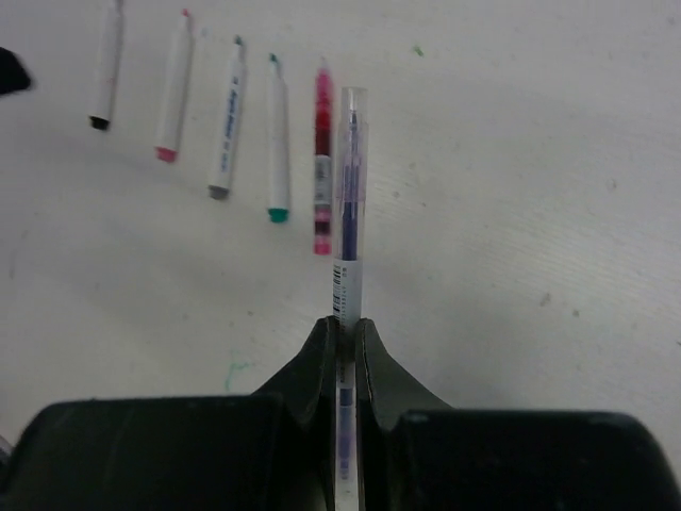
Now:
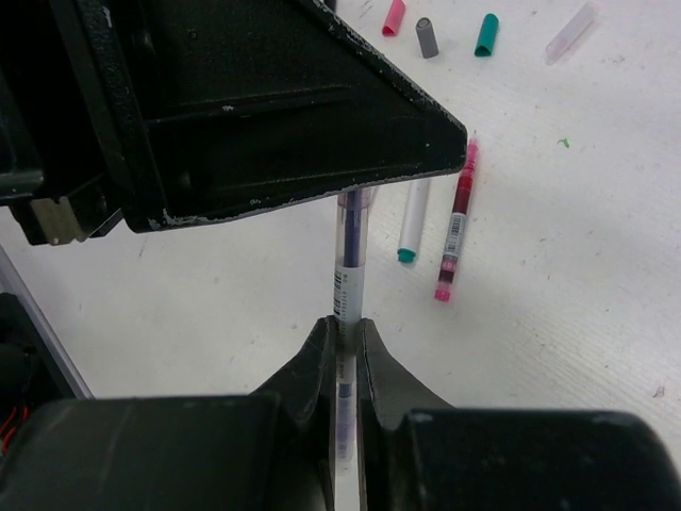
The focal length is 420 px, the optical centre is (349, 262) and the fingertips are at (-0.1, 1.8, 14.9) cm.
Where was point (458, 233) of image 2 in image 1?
[324, 178]
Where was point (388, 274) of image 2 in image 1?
[264, 236]
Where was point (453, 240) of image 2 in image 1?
[321, 186]
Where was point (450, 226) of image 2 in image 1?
[316, 171]
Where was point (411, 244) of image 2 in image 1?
[281, 200]
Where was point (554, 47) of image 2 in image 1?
out of view
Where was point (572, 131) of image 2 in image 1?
[423, 36]
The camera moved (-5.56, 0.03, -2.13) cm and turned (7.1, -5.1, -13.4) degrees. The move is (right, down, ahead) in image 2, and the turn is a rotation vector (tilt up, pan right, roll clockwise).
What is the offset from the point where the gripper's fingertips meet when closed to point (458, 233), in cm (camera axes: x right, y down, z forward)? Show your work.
Match in image 1: (324, 178)
Lens distortion: small
Without the rotation = (324, 178) rotated by (-7.1, 5.1, 13.4) degrees = (375, 232)
Shift in x = 375 - 458 = -83 px
Pixels from centre = 375 - 349 = 26 px
Depth = (focal length × move right - pixels from centre × move ahead) / shift = (420 × (-5.56) - 26 × (-2.13)) / (-83) = (-2335.2 - (-55.38)) / (-83) = -2279.82 / (-83) = 27.5 cm
Right of the camera = (x - centre x) × depth / focal length = (458 - 349) × 27.5 / 420 = 7.1 cm
Down from the camera = (y - centre y) × depth / focal length = (233 - 262) × 27.5 / 420 = -1.9 cm
From the fingertips = (right, down, depth) - fingertips = (7.1, -1.9, 27.5) - (-0.1, 1.8, 14.9) = (7.2, -3.7, 12.6) cm
Is that point where the fingertips would close? no
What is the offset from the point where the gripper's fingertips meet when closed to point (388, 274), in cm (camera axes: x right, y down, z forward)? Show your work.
Match in image 1: (264, 236)
Lens distortion: small
Without the rotation = (264, 236) rotated by (-7.1, 5.1, 13.4) degrees = (304, 273)
Shift in x = 304 - 388 = -84 px
Pixels from centre = 304 - 349 = -45 px
Depth = (focal length × move right - pixels from centre × move ahead) / shift = (420 × (-5.56) - (-45) × (-2.13)) / (-84) = (-2335.2 - 95.85) / (-84) = -2431.05 / (-84) = 28.9 cm
Right of the camera = (x - centre x) × depth / focal length = (388 - 349) × 28.9 / 420 = 2.7 cm
Down from the camera = (y - centre y) × depth / focal length = (274 - 262) × 28.9 / 420 = 0.8 cm
From the fingertips = (right, down, depth) - fingertips = (2.7, 0.8, 28.9) - (-0.1, 1.8, 14.9) = (2.8, -1.0, 14.0) cm
Is that point where the fingertips would close? no
